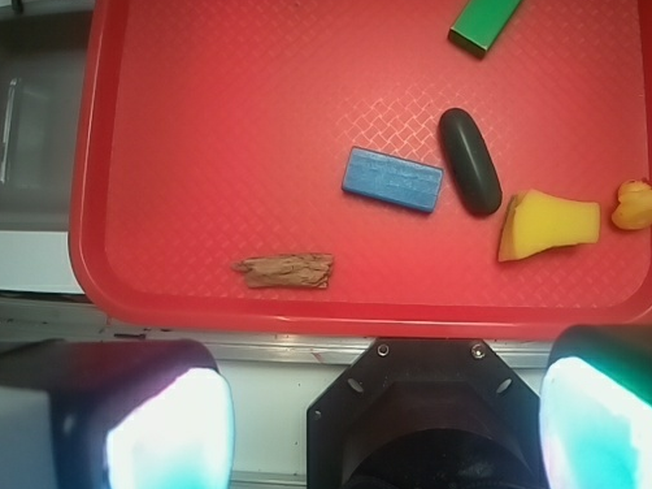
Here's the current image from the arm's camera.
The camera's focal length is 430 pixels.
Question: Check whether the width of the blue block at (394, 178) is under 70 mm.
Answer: yes

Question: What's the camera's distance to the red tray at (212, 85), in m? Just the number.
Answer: 0.301

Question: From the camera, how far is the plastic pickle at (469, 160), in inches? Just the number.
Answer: 10.7

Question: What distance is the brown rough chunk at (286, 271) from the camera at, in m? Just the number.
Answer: 0.282

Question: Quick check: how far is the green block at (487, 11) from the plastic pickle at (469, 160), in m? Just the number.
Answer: 0.112

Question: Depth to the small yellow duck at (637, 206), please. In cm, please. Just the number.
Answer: 27.4

